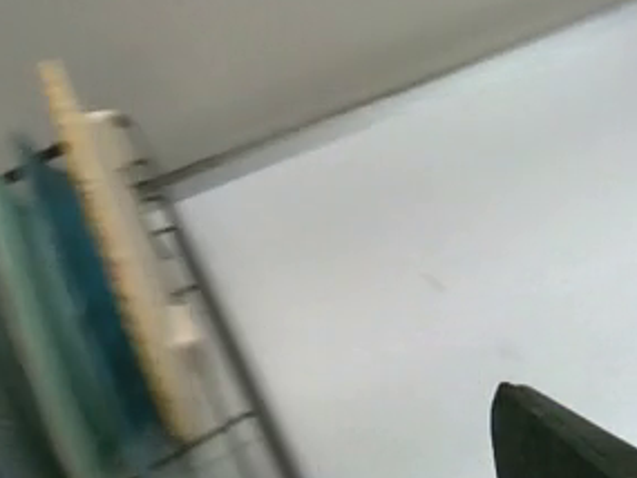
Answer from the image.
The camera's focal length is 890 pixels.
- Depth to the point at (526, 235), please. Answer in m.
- Maybe 0.545 meters.
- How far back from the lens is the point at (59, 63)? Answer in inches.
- Somewhere near 24.1 inches.
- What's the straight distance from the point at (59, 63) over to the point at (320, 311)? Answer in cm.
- They're about 25.2 centimeters apart.
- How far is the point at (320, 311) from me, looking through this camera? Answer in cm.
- Roughly 55.8 centimeters.
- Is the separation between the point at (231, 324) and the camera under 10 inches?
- nope
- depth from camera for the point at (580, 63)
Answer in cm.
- The point at (580, 63) sits about 62.1 centimeters away.
